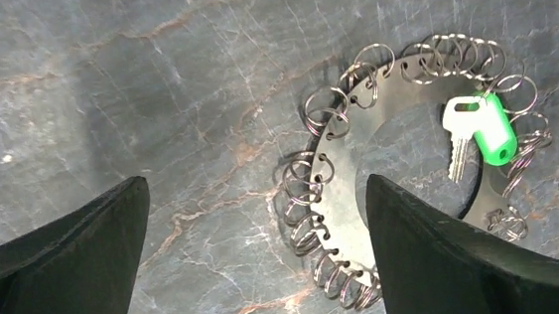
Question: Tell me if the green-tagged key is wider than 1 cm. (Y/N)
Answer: Y

